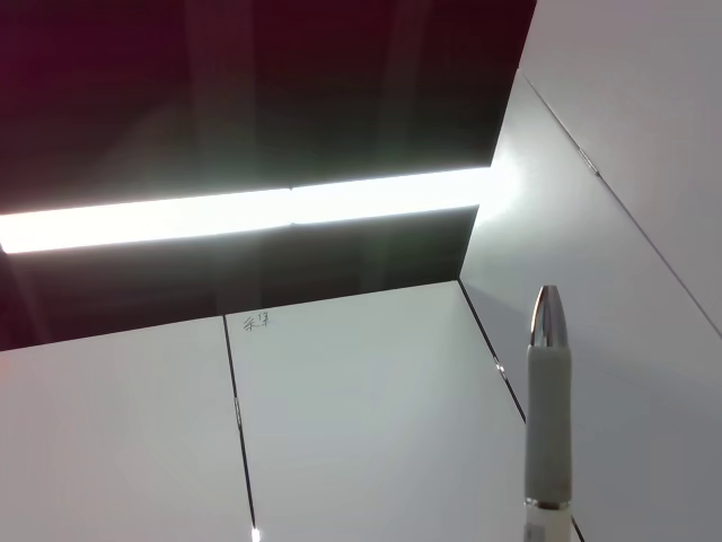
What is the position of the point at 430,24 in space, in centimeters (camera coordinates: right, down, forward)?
(24.1, -96.4, 266.8)

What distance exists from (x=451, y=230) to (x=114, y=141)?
1.642 m

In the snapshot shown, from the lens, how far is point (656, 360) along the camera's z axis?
0.689 meters

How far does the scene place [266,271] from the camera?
3442 mm

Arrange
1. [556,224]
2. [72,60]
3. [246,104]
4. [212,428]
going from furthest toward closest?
1. [246,104]
2. [72,60]
3. [212,428]
4. [556,224]

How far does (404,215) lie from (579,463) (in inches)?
99.95

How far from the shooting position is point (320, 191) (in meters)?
3.131

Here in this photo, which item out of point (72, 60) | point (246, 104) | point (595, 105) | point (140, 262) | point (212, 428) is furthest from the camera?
point (140, 262)

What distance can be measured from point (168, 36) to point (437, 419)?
79.04 inches

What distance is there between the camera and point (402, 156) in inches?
123.92

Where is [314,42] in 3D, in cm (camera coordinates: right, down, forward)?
(-20.8, -88.4, 263.4)

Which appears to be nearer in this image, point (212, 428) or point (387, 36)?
point (212, 428)

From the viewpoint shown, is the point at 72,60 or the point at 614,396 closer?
the point at 614,396

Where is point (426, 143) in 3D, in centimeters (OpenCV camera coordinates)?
(26.8, -58.8, 312.0)

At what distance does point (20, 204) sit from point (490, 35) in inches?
81.68

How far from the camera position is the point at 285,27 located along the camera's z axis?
256.9 cm

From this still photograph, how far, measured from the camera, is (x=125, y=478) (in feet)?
3.003

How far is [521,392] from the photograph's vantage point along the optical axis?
1.001m

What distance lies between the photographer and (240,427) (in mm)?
978

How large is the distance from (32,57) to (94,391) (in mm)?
1875

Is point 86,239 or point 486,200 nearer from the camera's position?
point 486,200

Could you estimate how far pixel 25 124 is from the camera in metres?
2.637

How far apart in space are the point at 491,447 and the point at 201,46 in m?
2.073
